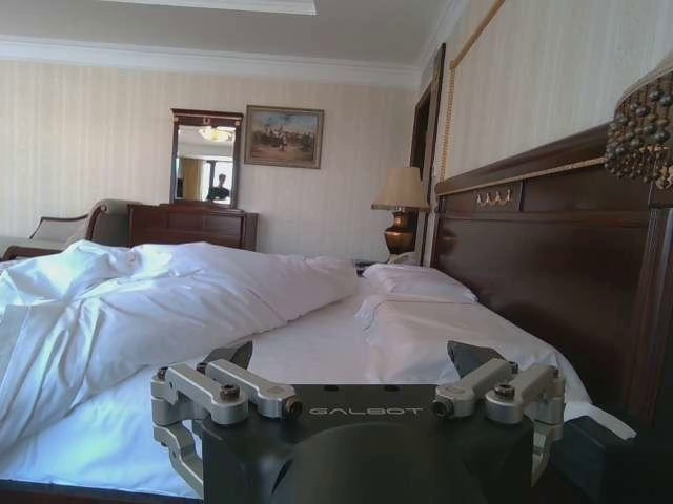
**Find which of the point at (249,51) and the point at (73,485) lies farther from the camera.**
the point at (249,51)

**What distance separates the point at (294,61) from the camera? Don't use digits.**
four hundred twenty centimetres

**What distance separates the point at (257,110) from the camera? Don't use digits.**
four hundred twenty-six centimetres

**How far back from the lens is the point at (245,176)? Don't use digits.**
four hundred thirty-four centimetres

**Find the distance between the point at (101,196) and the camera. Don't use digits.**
four hundred forty-one centimetres

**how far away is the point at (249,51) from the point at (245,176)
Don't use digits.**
one hundred twenty-four centimetres

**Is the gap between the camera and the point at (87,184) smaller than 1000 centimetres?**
yes

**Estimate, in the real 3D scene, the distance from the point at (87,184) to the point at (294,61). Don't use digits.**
two hundred fifty-seven centimetres

